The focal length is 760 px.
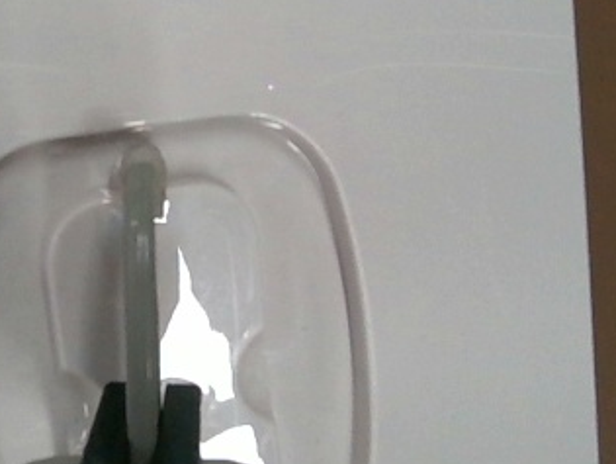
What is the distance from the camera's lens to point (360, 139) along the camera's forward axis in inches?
7.18

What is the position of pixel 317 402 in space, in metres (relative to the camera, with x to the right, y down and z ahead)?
(0.002, 0.040, 0.187)

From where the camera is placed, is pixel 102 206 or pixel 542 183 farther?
pixel 542 183

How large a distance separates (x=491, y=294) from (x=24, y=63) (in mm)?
129

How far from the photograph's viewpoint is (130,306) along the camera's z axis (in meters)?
0.151

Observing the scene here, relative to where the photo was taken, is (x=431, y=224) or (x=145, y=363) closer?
(x=145, y=363)

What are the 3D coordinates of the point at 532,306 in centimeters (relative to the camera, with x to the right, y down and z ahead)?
(5.8, 1.9, 21.0)

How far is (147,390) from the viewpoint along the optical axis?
142mm

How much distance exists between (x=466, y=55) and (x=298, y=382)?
8.9cm

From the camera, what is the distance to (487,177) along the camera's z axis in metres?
0.198

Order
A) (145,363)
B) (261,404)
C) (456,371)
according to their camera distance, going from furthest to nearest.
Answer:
1. (456,371)
2. (261,404)
3. (145,363)

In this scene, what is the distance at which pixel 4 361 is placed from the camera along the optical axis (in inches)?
6.17

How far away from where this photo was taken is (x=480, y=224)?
200mm

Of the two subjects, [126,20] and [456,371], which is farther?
[456,371]

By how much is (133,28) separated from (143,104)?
0.054 feet

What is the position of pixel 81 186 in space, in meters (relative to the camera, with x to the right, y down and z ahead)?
(-0.048, -0.009, 0.155)

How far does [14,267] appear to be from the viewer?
153 mm

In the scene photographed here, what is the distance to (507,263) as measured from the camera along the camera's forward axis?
0.205 meters

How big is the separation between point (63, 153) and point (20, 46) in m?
0.024

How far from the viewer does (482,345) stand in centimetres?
20.6

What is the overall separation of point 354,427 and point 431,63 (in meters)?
0.091

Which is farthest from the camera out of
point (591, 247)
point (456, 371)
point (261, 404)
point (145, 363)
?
point (591, 247)
